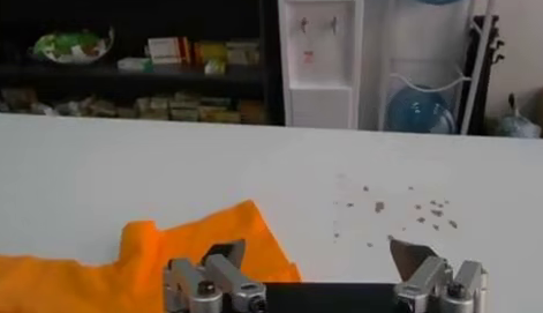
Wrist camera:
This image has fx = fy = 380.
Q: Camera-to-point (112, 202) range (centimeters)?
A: 41.5 cm.
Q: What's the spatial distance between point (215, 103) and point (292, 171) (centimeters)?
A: 157.8 cm.
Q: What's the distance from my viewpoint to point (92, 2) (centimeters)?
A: 184.2 cm.
